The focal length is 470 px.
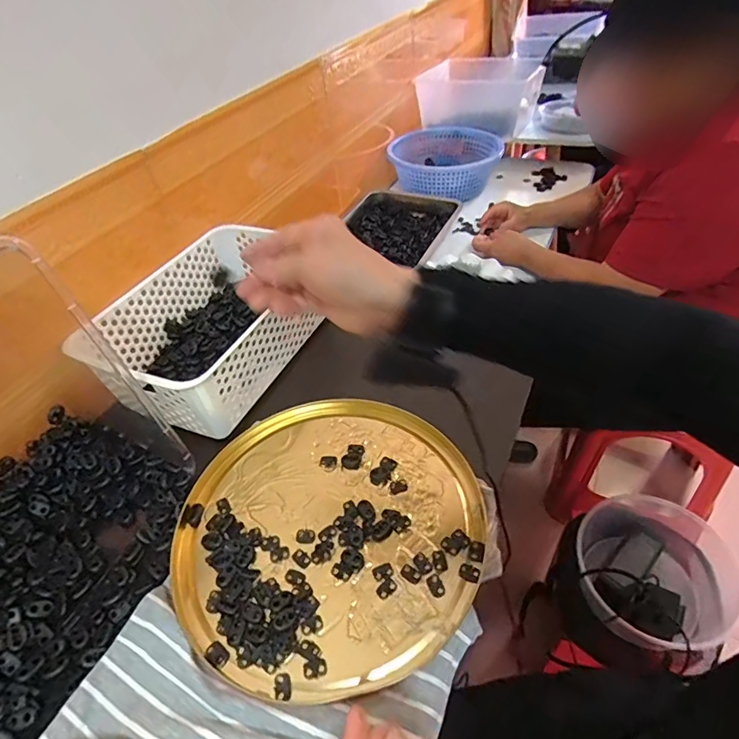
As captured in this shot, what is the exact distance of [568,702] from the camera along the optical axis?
466 millimetres

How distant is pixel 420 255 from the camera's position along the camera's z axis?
99.2 cm

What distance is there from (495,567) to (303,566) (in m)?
0.202

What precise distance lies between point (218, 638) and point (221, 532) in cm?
9.6

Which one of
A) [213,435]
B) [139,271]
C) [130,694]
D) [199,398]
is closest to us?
[130,694]

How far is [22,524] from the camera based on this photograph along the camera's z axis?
464 millimetres

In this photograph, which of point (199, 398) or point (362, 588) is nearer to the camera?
point (362, 588)

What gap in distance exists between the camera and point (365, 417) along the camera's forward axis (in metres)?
0.558

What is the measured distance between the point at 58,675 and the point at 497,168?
1.280m

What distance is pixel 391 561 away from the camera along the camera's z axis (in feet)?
1.421

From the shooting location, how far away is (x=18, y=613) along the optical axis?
1.353 feet

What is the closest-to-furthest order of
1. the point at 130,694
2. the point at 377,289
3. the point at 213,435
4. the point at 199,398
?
the point at 377,289 < the point at 130,694 < the point at 199,398 < the point at 213,435

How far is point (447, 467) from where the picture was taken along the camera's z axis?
1.646 feet

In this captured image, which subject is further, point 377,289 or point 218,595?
point 218,595

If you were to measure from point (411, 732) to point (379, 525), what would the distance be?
6.35 inches

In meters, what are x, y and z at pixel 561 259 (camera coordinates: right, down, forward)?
(0.341, -0.196, 0.837)

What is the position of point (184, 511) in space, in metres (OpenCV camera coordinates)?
(-0.192, 0.147, 0.490)

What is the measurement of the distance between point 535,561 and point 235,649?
97.3 cm

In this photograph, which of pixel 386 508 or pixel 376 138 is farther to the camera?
pixel 376 138

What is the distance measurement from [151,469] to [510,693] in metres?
0.451

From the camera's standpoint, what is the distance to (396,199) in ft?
3.805

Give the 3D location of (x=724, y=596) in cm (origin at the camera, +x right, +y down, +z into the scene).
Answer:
(55.7, 35.6, 74.0)

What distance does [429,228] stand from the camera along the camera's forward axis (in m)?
1.048
